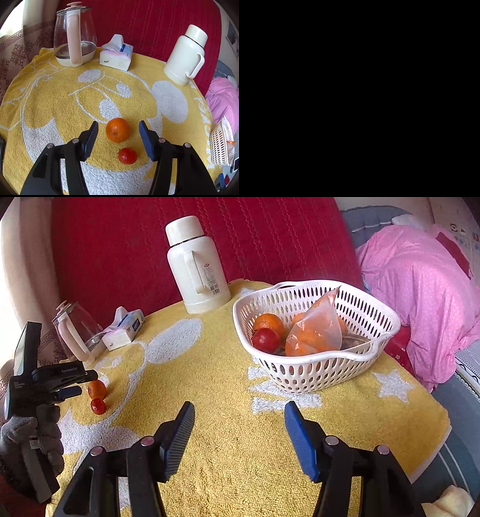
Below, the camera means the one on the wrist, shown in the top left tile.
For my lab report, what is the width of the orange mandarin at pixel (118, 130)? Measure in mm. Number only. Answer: 39
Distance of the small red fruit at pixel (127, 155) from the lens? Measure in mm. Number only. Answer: 113
